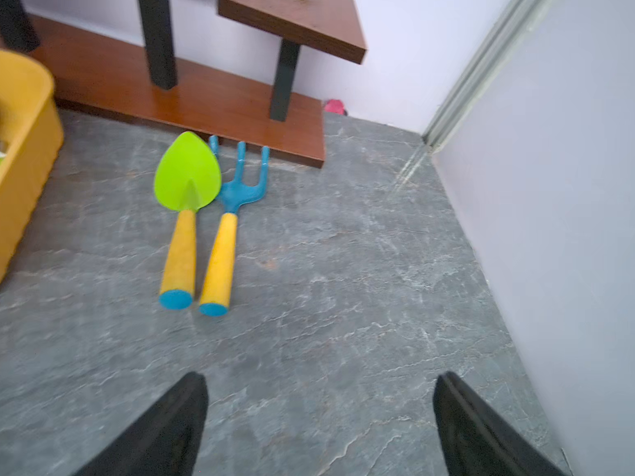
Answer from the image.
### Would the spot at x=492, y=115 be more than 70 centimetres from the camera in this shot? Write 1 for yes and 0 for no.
0

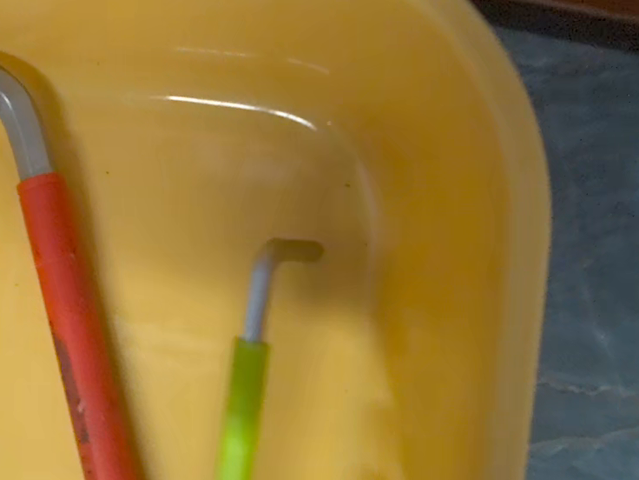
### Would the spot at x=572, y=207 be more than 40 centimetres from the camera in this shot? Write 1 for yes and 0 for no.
0

